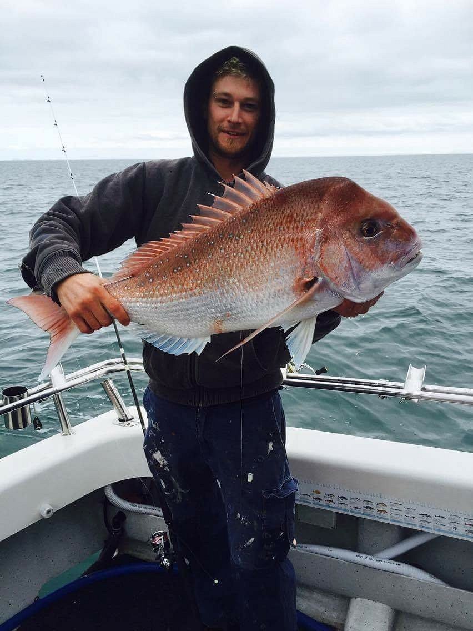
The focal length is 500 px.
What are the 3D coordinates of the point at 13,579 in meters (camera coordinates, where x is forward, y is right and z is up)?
(3.03, -1.35, -1.60)

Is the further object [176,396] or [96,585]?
[96,585]

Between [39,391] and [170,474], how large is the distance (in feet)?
3.31

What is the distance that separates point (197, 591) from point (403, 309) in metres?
7.53

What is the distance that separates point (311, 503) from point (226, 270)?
5.83 feet

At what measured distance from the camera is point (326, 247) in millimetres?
1716

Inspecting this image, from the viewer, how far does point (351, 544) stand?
10.2ft

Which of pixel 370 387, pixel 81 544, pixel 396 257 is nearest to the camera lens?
pixel 396 257

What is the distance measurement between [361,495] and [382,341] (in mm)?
5197

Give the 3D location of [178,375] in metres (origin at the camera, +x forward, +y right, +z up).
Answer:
(2.32, -0.27, -0.28)

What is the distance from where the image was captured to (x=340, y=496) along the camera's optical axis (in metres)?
2.88

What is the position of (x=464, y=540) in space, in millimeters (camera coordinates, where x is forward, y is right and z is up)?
(2816, 1287, -1268)

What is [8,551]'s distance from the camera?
9.89 ft

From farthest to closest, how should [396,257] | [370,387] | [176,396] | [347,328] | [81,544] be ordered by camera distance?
[347,328] → [81,544] → [370,387] → [176,396] → [396,257]

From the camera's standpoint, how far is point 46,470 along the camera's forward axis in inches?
115

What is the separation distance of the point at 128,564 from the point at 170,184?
251 centimetres

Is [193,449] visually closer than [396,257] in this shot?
No

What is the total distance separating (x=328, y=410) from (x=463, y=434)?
57.0 inches

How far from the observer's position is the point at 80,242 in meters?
2.41

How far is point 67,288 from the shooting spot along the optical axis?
6.40 feet

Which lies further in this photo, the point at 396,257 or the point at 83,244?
the point at 83,244

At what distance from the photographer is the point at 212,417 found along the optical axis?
2346 mm

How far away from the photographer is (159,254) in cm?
206
